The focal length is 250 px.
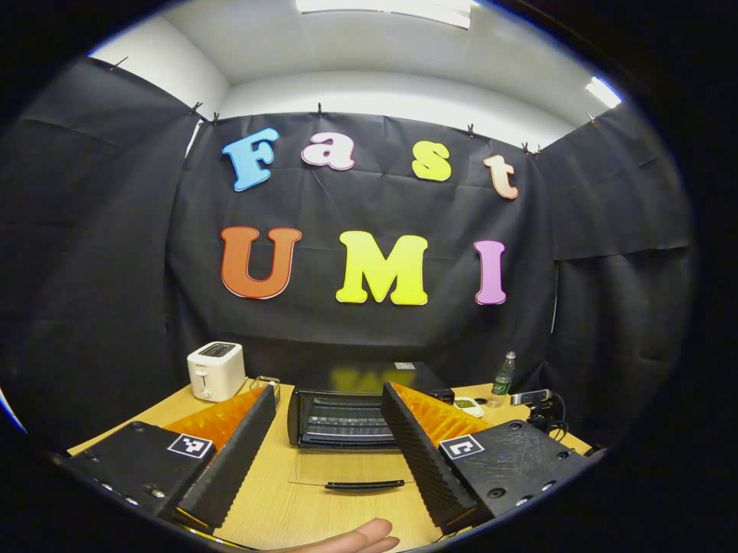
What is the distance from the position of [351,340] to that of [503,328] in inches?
28.15

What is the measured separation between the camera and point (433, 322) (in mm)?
958

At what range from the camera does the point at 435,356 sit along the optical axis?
948mm

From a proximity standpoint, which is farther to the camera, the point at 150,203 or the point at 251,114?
the point at 251,114

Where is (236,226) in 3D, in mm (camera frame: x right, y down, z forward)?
(-527, -233, 867)

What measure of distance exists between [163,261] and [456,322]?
4.080 ft

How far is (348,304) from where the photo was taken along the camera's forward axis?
918mm

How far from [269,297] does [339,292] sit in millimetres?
269

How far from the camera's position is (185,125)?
0.682 metres

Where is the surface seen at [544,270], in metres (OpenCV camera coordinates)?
(0.935, -0.039, 1.052)

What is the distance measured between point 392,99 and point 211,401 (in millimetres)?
1748

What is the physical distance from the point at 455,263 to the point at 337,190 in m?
0.606

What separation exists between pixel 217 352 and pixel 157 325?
39.2 cm

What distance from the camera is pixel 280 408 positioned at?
587 millimetres

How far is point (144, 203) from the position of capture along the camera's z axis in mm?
596

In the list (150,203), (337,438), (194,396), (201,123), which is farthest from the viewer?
(201,123)

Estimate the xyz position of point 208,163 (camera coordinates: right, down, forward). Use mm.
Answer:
(-707, -605, 831)

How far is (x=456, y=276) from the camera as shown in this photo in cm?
99.2

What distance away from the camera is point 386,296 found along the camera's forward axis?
95.3 centimetres

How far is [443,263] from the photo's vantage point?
39.54 inches

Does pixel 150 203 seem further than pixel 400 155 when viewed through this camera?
No

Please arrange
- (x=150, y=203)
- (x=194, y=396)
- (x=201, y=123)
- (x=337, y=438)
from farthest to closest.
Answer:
(x=201, y=123) → (x=150, y=203) → (x=194, y=396) → (x=337, y=438)

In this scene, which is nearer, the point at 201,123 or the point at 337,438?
the point at 337,438
